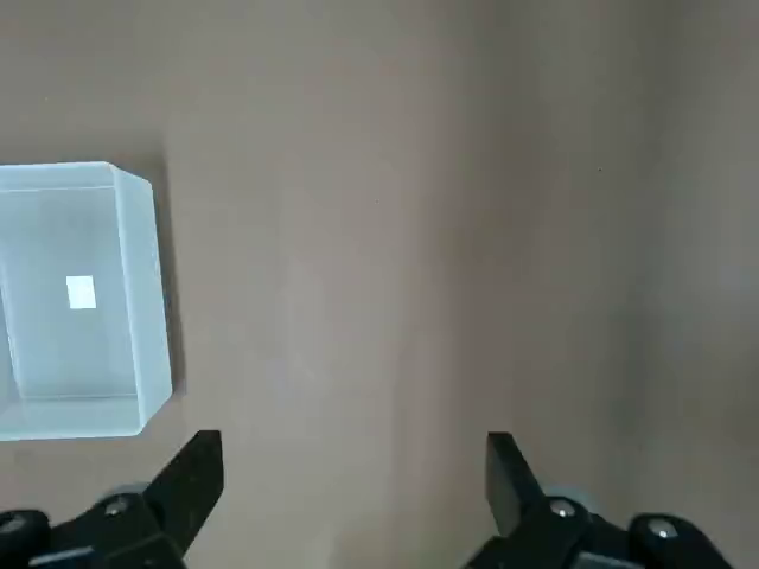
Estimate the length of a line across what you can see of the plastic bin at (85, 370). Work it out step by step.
Physical span: about 32.7 cm
Edge pixels: (85, 162), (85, 436)
Span in the image = 436 - 162 = 274 px
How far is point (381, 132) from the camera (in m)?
0.600
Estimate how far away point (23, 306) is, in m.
0.630
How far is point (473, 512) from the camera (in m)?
0.671
